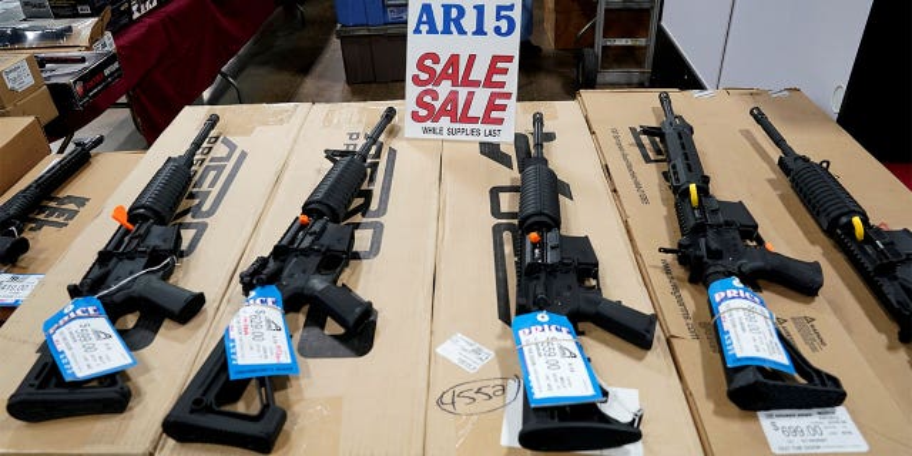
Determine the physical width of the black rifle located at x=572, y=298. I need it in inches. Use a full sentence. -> The breadth of the black rifle located at x=572, y=298 is about 7.2 inches.
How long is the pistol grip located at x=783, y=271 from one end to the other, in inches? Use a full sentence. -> Taking its longest dimension, the pistol grip located at x=783, y=271 measures about 4.3 inches.
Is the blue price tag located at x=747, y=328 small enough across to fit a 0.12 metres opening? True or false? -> True.
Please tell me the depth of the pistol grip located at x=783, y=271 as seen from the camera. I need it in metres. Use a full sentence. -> The estimated depth of the pistol grip located at x=783, y=271 from the camera is 0.959 metres.
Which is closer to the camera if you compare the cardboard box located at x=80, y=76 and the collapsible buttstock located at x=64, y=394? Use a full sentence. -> Of the cardboard box located at x=80, y=76 and the collapsible buttstock located at x=64, y=394, nearest the camera position is the collapsible buttstock.
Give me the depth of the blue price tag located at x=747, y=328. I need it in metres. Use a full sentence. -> From the lens, the blue price tag located at x=747, y=328 is about 0.847 metres away.
